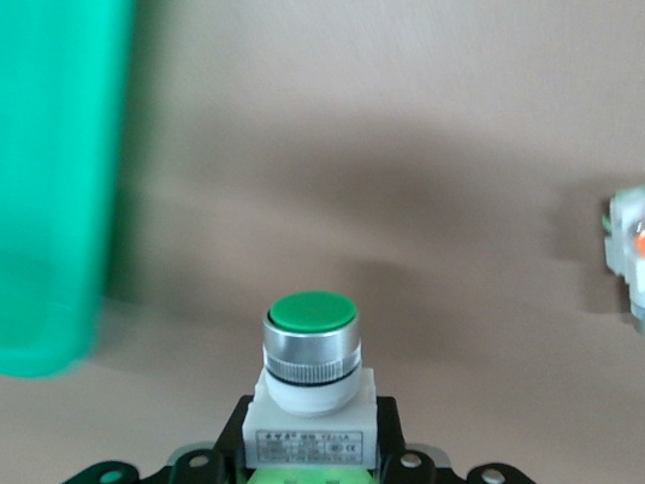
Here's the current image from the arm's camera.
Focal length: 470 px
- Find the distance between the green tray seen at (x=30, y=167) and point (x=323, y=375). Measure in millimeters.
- 176 mm
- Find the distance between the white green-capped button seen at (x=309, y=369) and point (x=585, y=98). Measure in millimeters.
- 154 mm
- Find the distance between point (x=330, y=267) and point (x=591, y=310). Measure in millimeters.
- 125 mm
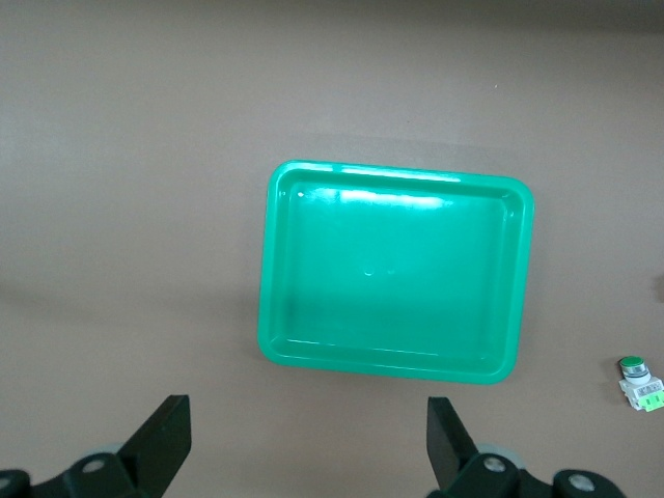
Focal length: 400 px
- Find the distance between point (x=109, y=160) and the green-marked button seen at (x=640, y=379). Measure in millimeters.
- 753 mm
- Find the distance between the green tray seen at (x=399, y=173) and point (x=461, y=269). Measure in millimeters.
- 151 mm
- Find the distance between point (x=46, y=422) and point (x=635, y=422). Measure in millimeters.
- 819 mm
